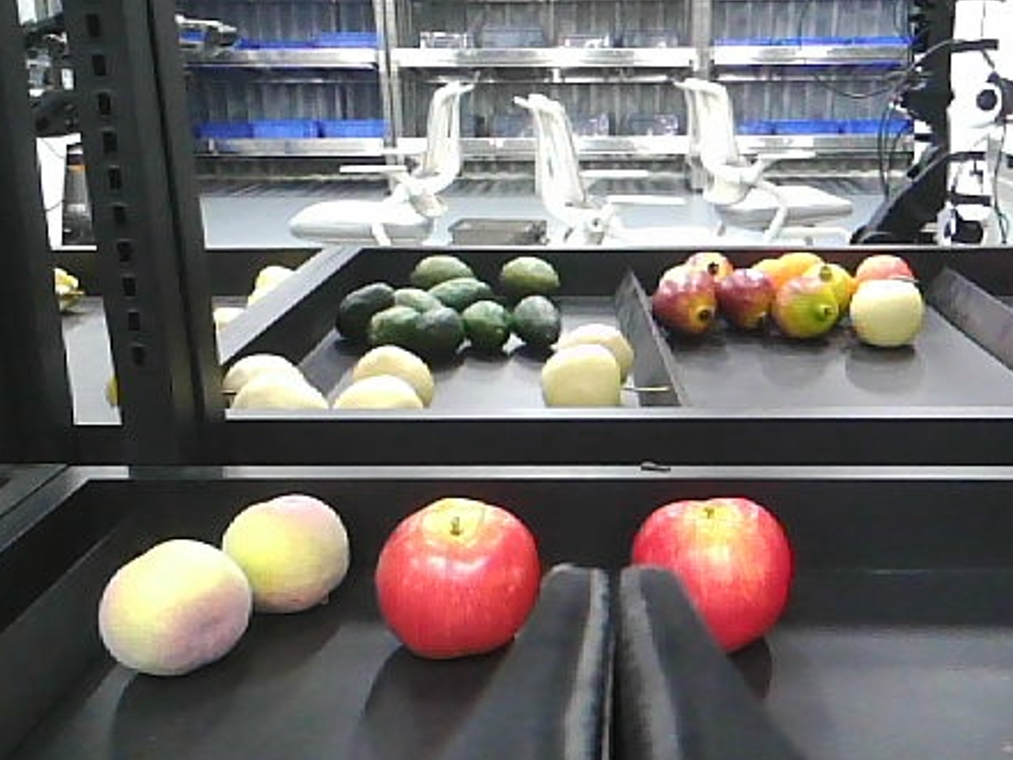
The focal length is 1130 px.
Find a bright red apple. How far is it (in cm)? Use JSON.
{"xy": [685, 301], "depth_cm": 134.4}
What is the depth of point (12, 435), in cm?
84.6
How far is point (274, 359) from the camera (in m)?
1.047
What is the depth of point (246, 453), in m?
0.898
